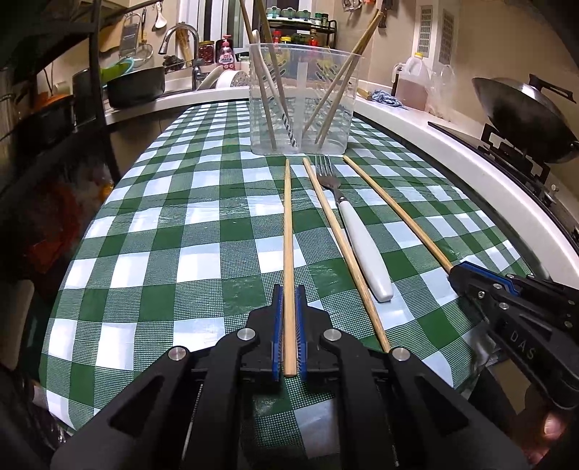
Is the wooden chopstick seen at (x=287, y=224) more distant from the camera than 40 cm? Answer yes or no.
No
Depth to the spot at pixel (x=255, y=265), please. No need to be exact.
~15 cm
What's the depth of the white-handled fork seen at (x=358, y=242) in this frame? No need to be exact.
~16 cm
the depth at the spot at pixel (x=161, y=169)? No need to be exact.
~25 cm
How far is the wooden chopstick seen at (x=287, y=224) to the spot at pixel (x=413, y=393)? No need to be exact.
~15 cm
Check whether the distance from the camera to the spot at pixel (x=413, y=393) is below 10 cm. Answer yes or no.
Yes
